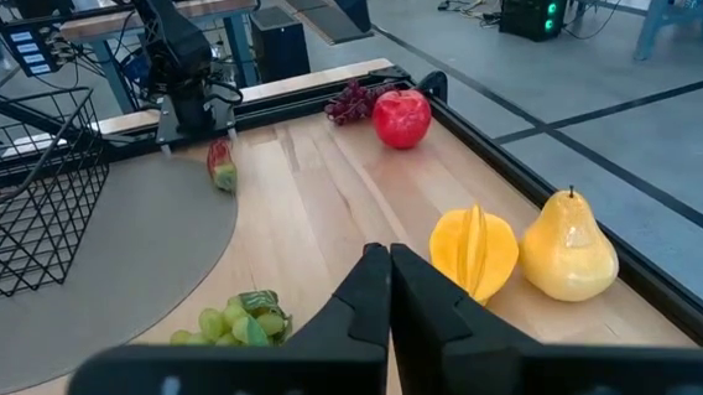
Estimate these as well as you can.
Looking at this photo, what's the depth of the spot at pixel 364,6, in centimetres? 44.7cm
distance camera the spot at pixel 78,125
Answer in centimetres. 59.5cm
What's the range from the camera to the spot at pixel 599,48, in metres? 3.315m
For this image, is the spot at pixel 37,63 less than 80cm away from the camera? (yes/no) no
